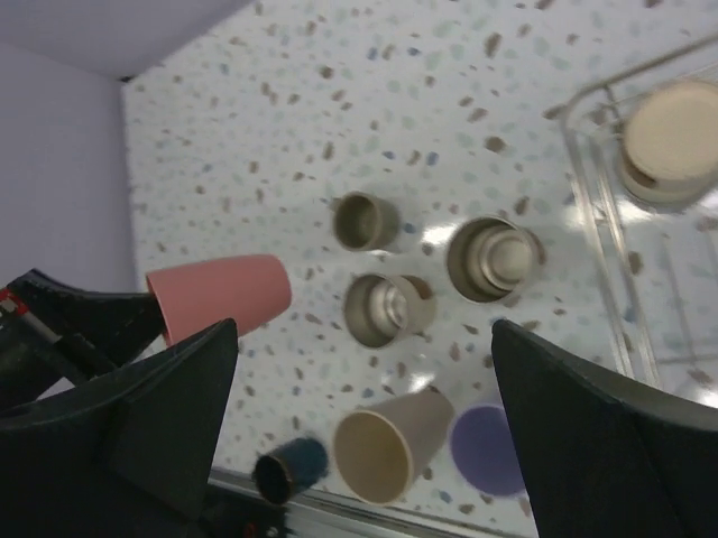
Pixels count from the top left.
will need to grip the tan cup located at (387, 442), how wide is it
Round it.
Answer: 3 in
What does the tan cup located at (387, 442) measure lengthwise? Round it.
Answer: 5 in
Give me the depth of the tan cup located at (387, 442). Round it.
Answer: 18 in
